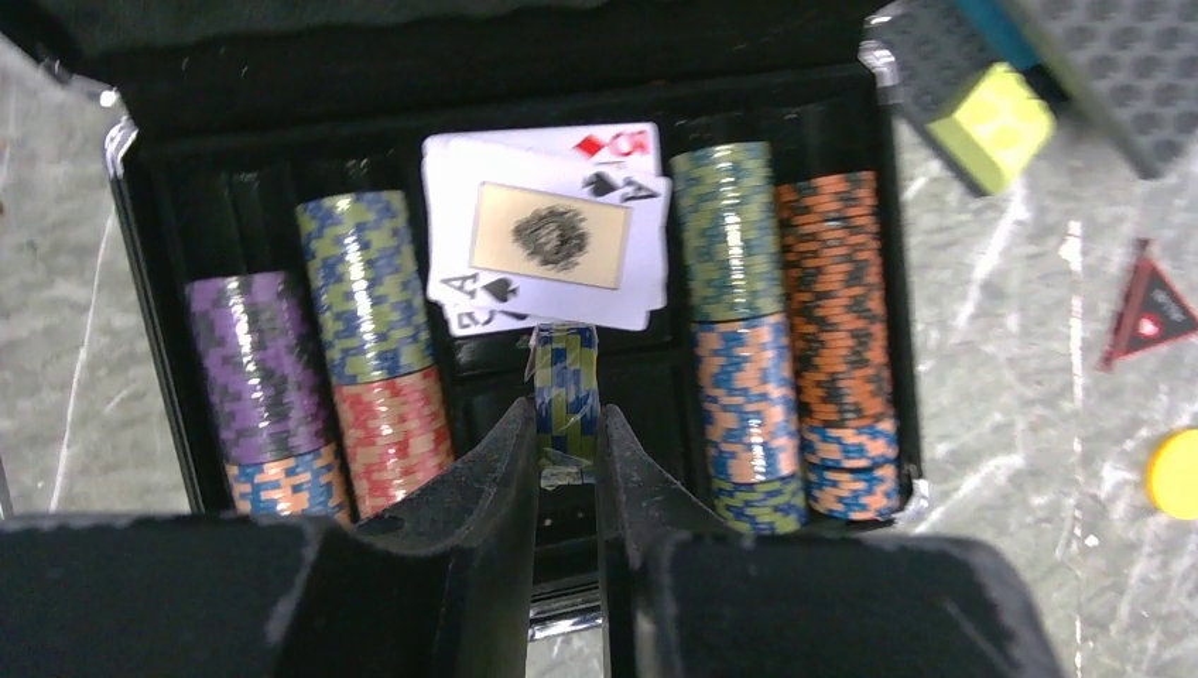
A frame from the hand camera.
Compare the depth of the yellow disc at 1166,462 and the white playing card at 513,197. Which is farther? The yellow disc
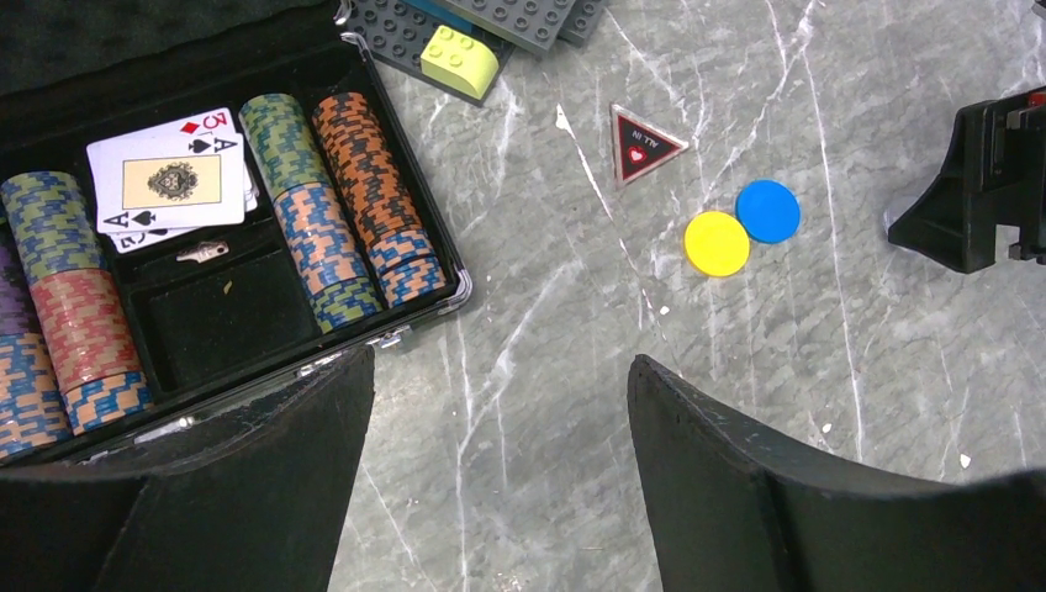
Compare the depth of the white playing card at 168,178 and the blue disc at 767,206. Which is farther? The blue disc
